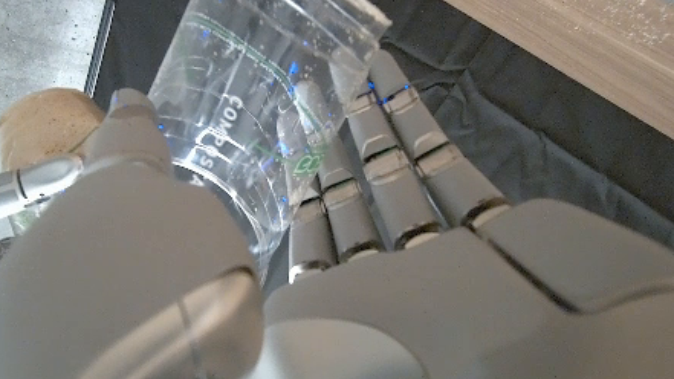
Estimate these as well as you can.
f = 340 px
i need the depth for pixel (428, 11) 0.492 meters from the camera.
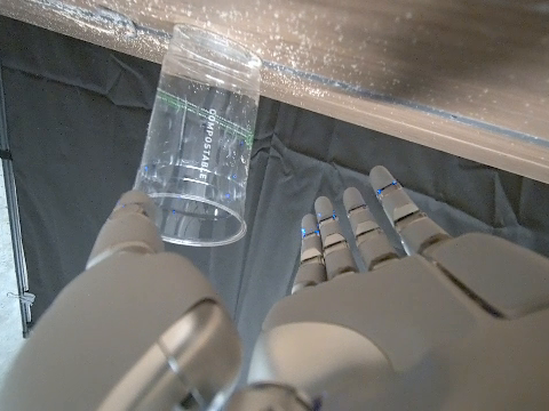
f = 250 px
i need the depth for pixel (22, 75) 0.708 meters from the camera.
